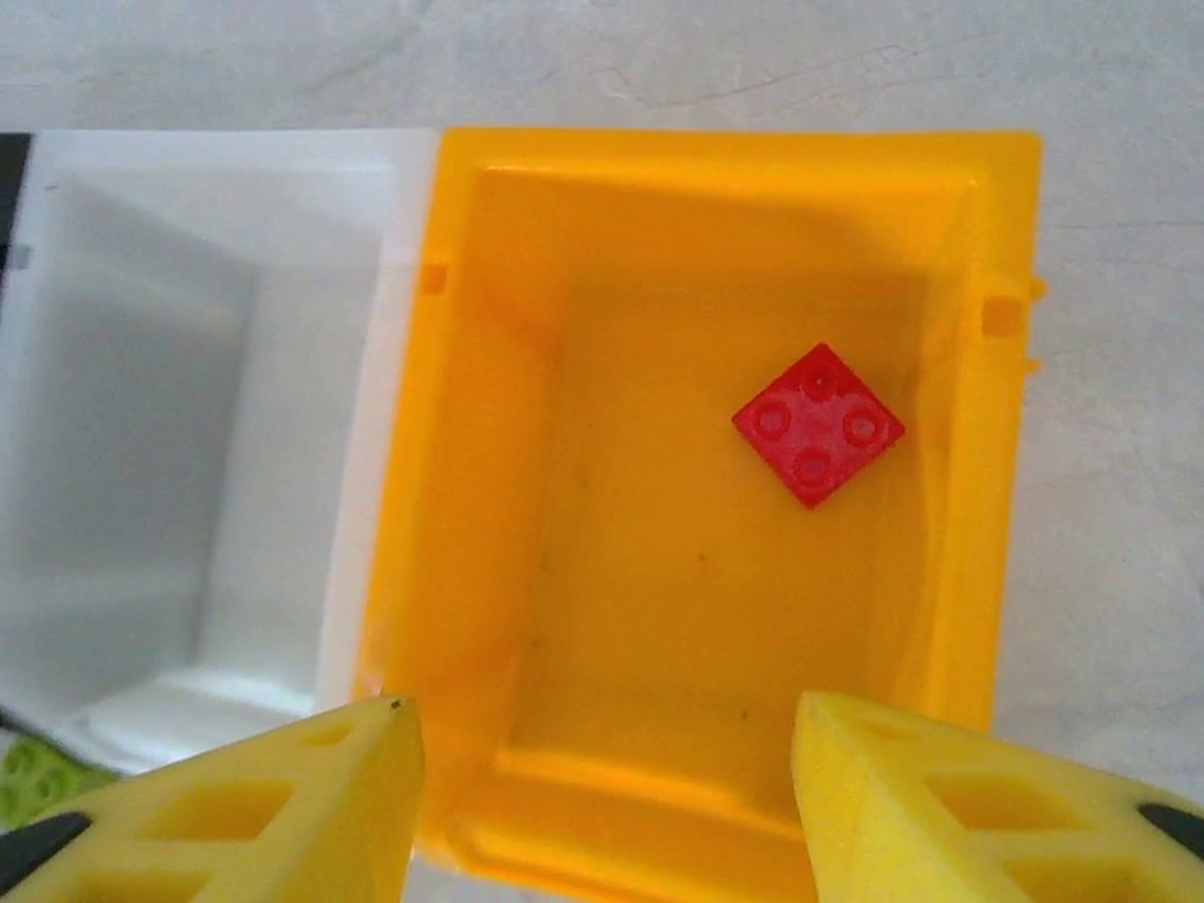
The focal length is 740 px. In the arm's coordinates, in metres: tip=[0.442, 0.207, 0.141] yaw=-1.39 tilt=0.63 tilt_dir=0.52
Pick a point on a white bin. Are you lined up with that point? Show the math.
White bin: pixel (189, 377)
Spot straight below the gripper: (705, 631)
Gap right in the picture ≈ -0.163 m
Gap up in the picture ≈ 0.081 m
Picture right, in the arm's axes = (cos(yaw), sin(yaw)) = (cos(-1.39), sin(-1.39)) = (0.180, -0.984)
Picture up, in the arm's axes = (-sin(yaw), cos(yaw)) = (0.984, 0.180)
Move = gap right × picture right + gap up × picture up = -0.163 × (0.180, -0.984) + 0.081 × (0.984, 0.180) = (0.050, 0.175) m
New position = tip + move = (0.442, 0.207) + (0.050, 0.175) = (0.492, 0.382) m
Length of the move = √(0.050² + 0.175²) = 0.182 m
Lined up (within 0.02 m)? 0.182 ≥ 0.02, so no
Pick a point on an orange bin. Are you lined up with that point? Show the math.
Orange bin: pixel (480, 377)
Spot straight below the gripper: (705, 631)
Gap right in the picture ≈ -0.044 m
Gap up in the picture ≈ 0.063 m
Picture right, in the arm's axes = (cos(yaw), sin(yaw)) = (cos(-1.39), sin(-1.39)) = (0.180, -0.984)
Picture up, in the arm's axes = (-sin(yaw), cos(yaw)) = (0.984, 0.180)
Move = gap right × picture right + gap up × picture up = -0.044 × (0.180, -0.984) + 0.063 × (0.984, 0.180) = (0.054, 0.055) m
New position = tip + move = (0.442, 0.207) + (0.054, 0.055) = (0.496, 0.262) m
Length of the move = √(0.054² + 0.055²) = 0.077 m
Lined up (within 0.02 m)? 0.077 ≥ 0.02, so no
